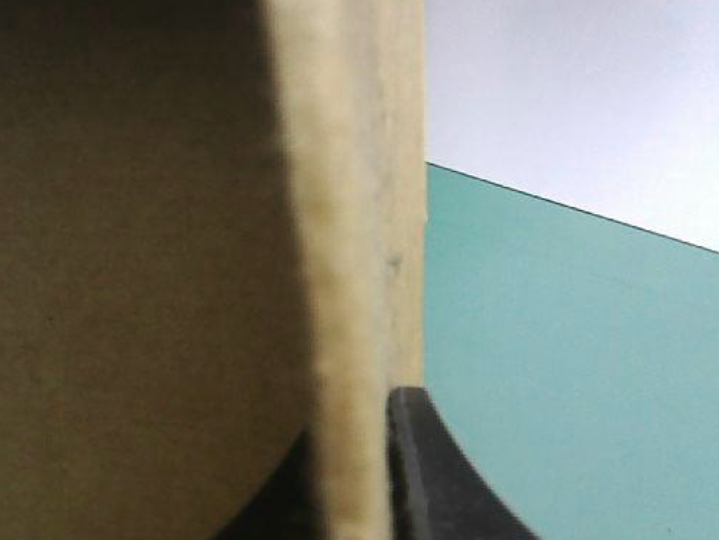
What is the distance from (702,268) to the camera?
0.529 meters

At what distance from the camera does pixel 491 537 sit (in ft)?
0.252

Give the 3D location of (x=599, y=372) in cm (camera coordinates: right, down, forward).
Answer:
(16.1, 6.9, 48.2)

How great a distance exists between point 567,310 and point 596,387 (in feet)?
0.194

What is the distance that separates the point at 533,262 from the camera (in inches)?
20.90

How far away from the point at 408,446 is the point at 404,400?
0.052 feet

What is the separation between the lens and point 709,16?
1.964m

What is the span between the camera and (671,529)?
427 mm

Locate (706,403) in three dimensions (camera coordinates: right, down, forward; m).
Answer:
(0.227, 0.087, 0.471)

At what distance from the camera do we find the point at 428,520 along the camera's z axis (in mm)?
80

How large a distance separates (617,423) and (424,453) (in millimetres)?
406

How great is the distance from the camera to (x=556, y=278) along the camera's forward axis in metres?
0.523

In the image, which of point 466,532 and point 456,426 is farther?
point 456,426

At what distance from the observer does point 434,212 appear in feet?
1.824

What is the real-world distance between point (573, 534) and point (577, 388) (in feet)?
0.308

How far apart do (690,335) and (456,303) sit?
6.38 inches

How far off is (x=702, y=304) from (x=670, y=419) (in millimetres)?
96

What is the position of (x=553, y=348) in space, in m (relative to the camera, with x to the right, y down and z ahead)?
(0.133, 0.054, 0.492)

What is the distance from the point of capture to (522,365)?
1.589ft

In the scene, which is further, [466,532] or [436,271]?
[436,271]

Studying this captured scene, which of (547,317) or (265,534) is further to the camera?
(547,317)
